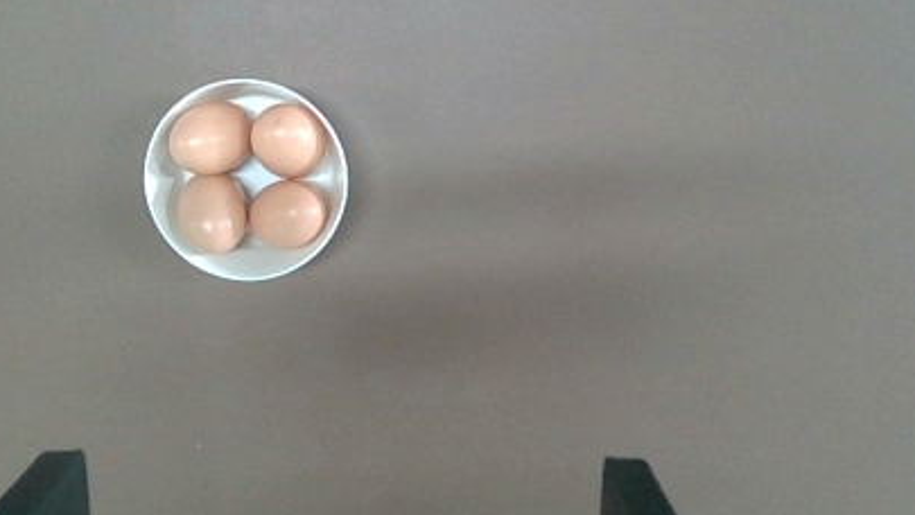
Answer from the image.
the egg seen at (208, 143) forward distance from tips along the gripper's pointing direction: 346 millimetres
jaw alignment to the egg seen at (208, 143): Left: 103 millimetres, up: 29 millimetres
